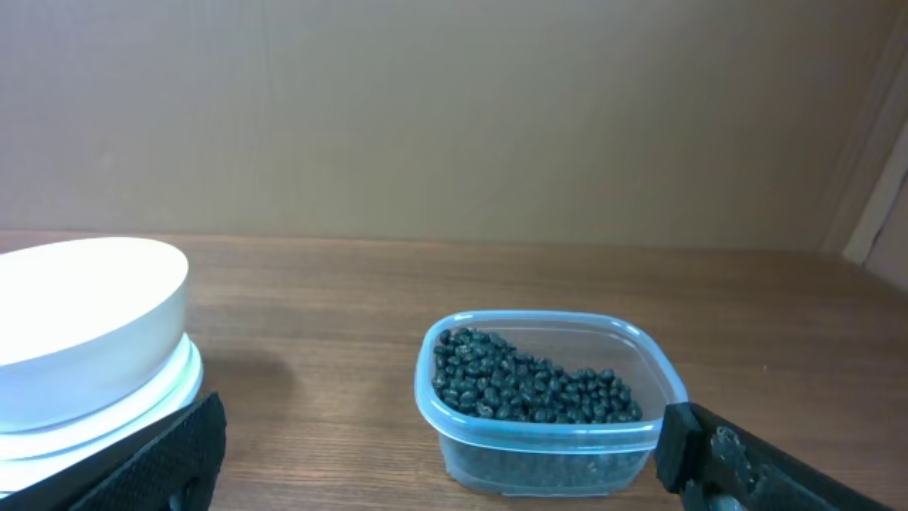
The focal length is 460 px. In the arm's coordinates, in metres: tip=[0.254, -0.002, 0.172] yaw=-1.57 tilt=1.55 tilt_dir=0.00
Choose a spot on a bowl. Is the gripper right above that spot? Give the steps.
Bowl: at (92, 291)
Where the gripper would land: below the image
Gap right in the image ~ -0.282 m
Gap up in the image ~ 0.244 m
Image right, in the arm's axes = (cos(yaw), sin(yaw)) = (cos(-1.57), sin(-1.57)) = (0.001, -1.000)
Image up, in the arm's axes = (-sin(yaw), cos(yaw)) = (1.000, 0.001)
Move = gap right * image right + gap up * image up = -0.282 * (0.001, -1.000) + 0.244 * (1.000, 0.001) = (0.244, 0.282) m
Goal = tip + move = (0.254, -0.002) + (0.244, 0.282) = (0.498, 0.280) m
Distance to move = sqrt(0.244**2 + 0.282**2) = 0.373 m
Lined up (within 0.02 m)? 0.373 >= 0.02, so no
